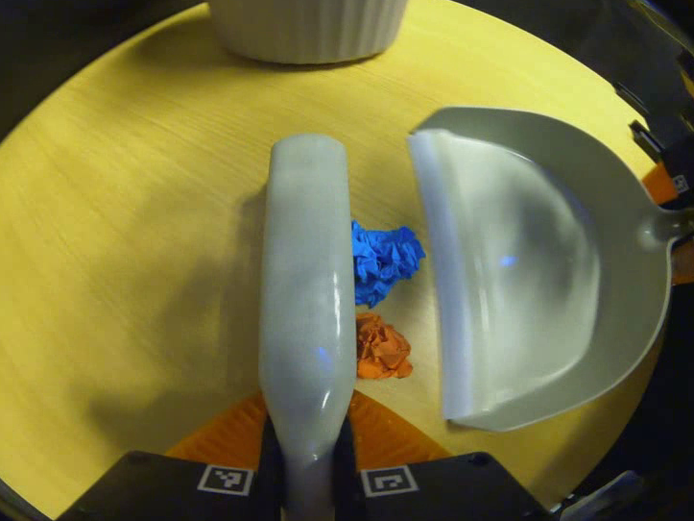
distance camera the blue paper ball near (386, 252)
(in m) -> ~0.151m.
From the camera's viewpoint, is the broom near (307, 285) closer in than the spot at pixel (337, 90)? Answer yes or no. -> Yes.
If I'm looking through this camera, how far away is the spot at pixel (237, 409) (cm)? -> ~11.0cm.
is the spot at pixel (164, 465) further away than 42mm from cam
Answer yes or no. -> Yes.
